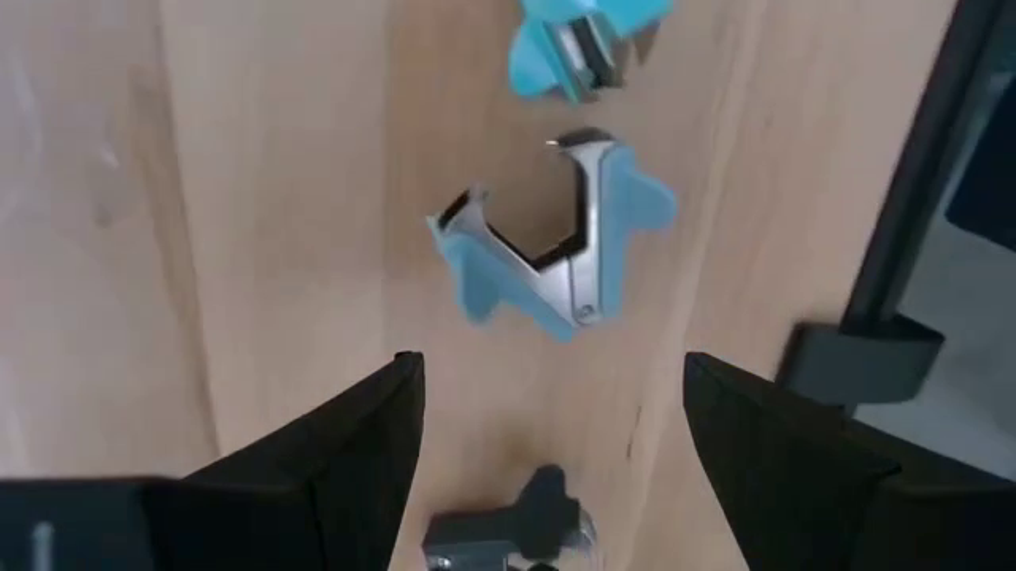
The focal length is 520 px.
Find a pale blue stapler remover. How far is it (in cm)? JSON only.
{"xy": [562, 286], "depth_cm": 13.1}
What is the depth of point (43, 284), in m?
0.120
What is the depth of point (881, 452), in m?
0.065
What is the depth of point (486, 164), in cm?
13.0
